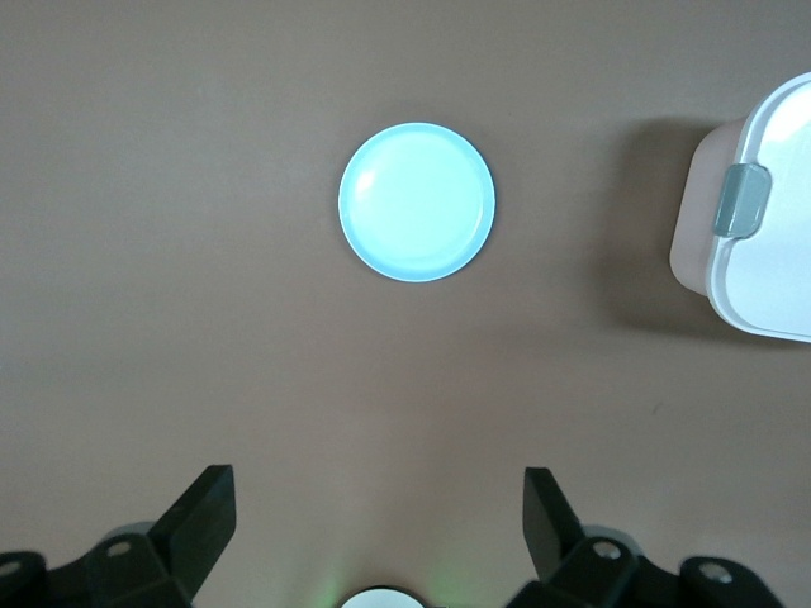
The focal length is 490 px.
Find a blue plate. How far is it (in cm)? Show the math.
Pixel: (416, 202)
Edge pixels: (416, 123), (416, 281)
Span in the image = 281 - 123 = 158 px
Actual span ≈ 18.5 cm
Distance = focal length × actual span / span in the image = 490 × 18.5 / 158 = 57.4 cm
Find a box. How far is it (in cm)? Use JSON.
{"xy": [760, 215], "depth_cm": 44.1}
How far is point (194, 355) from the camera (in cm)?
64.8
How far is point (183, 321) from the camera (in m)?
0.64
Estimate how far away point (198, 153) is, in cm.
59.5
